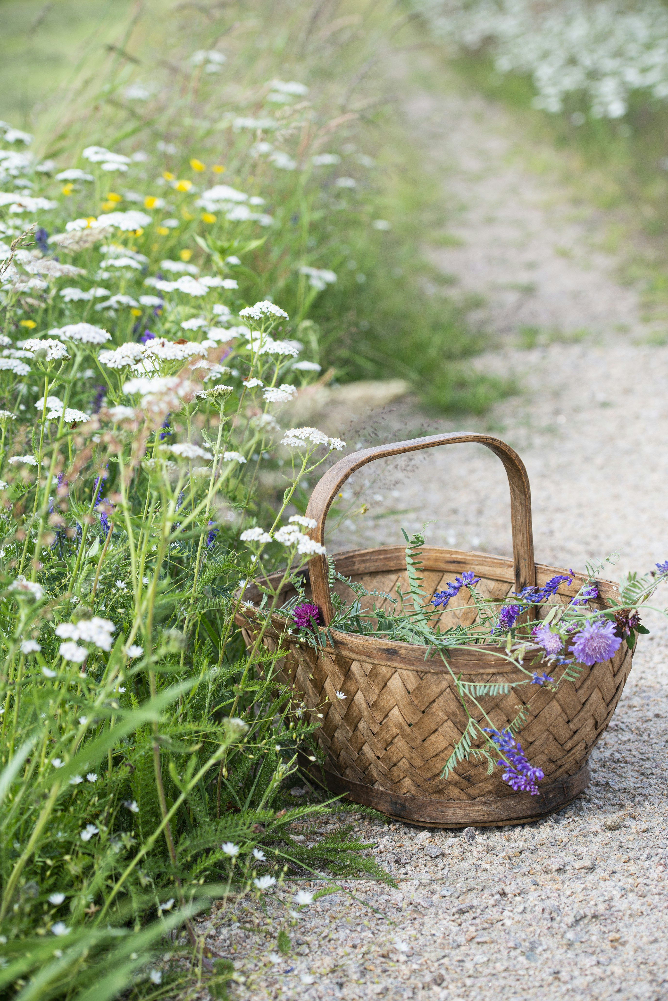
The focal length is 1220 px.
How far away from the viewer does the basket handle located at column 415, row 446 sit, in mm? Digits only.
908
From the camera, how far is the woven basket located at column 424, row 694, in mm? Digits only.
892
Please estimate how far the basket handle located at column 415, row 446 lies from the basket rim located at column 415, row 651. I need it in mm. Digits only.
152
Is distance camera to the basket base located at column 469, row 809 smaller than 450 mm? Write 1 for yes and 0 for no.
0
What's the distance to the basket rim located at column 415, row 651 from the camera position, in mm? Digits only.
888
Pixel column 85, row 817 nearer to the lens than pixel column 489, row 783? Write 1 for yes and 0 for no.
1
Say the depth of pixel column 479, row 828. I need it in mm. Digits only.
954
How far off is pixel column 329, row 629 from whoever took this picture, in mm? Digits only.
904
